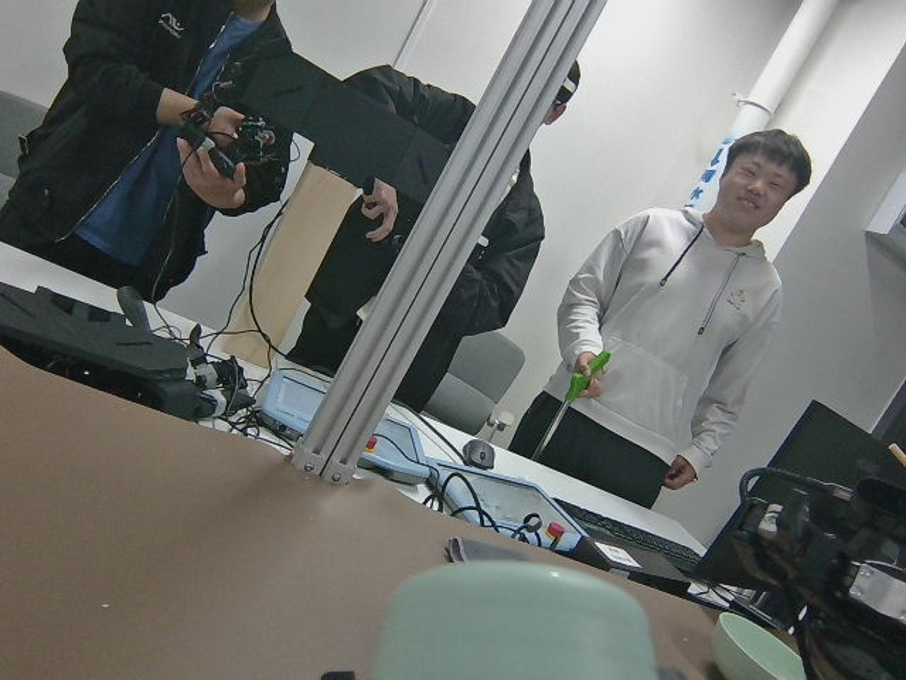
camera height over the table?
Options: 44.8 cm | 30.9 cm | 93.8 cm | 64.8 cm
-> 30.9 cm
